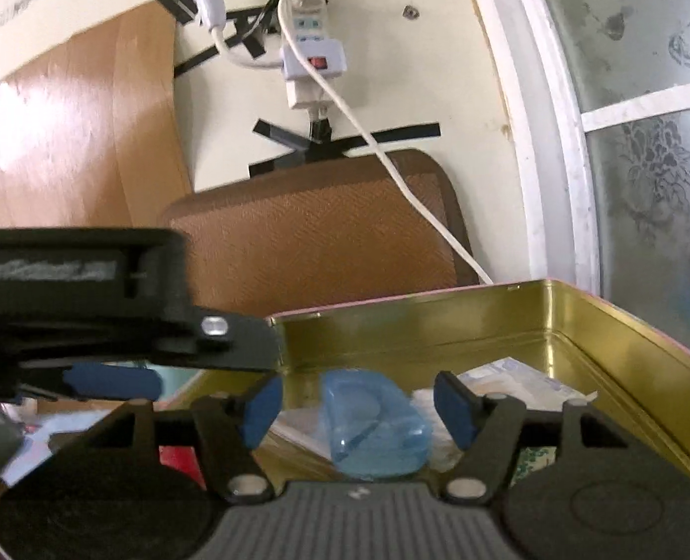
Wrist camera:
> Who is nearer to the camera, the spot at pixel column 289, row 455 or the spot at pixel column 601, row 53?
the spot at pixel column 289, row 455
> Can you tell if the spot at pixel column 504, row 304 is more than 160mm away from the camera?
yes
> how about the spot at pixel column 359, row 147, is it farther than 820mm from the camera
no
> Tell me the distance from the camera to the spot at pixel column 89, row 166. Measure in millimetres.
387mm
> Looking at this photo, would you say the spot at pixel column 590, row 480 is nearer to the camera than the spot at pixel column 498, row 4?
yes
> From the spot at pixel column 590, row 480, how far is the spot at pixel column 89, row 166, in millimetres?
545mm
